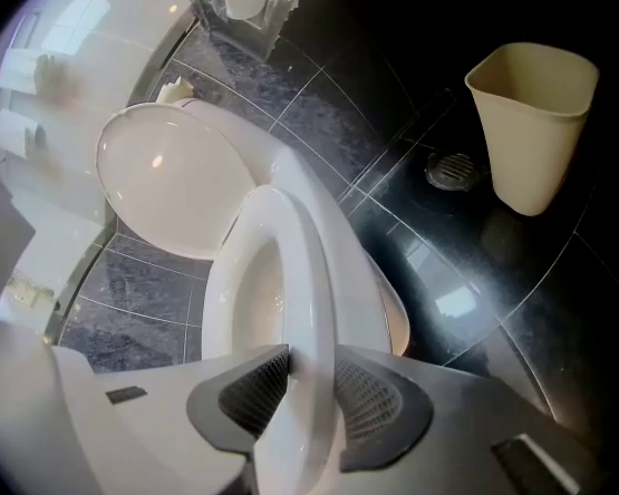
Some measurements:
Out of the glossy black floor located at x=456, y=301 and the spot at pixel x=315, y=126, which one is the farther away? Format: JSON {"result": "spot at pixel x=315, y=126"}
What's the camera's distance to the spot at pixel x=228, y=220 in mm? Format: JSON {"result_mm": 378}
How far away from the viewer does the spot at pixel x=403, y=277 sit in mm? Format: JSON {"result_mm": 437}
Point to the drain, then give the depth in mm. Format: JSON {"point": [452, 170], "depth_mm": 409}
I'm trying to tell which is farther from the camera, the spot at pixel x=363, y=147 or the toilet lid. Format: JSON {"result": "spot at pixel x=363, y=147"}
